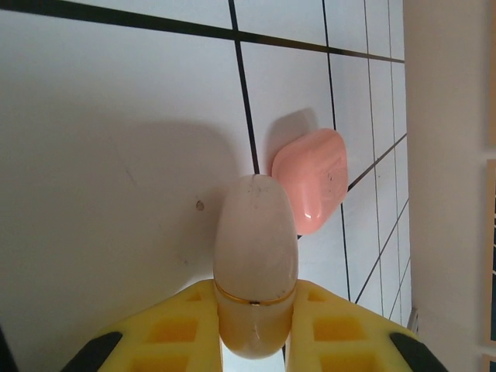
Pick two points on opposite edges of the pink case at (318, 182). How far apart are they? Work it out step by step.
Real size ≈ 4.2 cm
Opposite edges: (299, 138), (332, 213)
Size in pixels = √((332 - 299)² + (213 - 138)²) = 82 px
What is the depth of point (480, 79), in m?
0.432
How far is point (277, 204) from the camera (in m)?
0.087
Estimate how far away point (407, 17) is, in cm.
45.5
